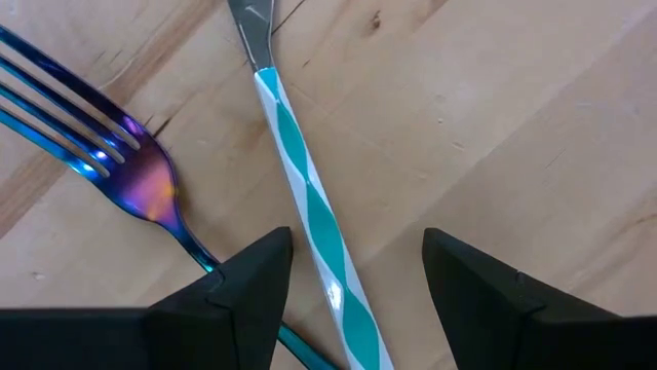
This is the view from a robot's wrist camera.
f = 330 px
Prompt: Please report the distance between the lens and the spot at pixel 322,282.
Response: That's 10.8 cm.

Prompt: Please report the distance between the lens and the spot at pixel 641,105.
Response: That's 10.6 cm.

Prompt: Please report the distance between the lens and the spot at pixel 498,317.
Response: That's 6.7 cm.

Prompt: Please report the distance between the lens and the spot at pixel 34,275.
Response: That's 11.0 cm.

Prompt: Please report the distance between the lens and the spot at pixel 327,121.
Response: That's 10.4 cm.

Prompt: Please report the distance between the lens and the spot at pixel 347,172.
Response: That's 10.7 cm.

